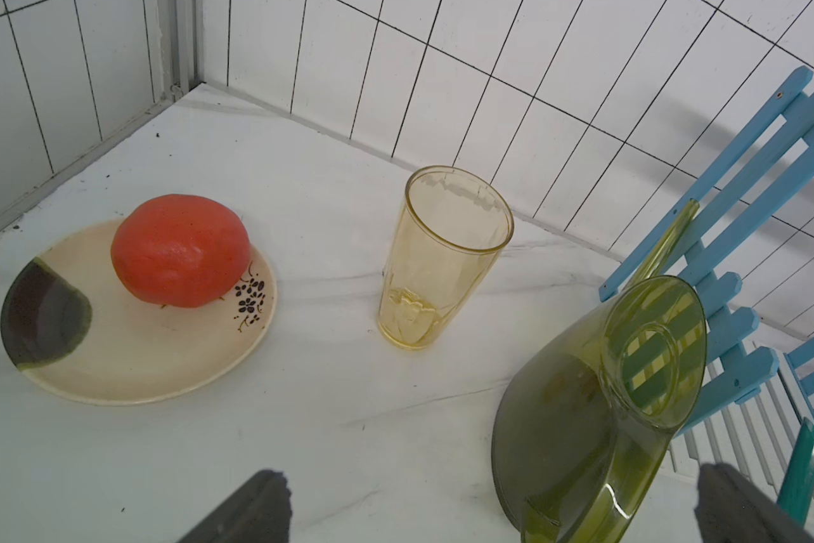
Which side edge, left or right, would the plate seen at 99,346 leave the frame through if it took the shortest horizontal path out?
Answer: left
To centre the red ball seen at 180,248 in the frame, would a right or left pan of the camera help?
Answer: left
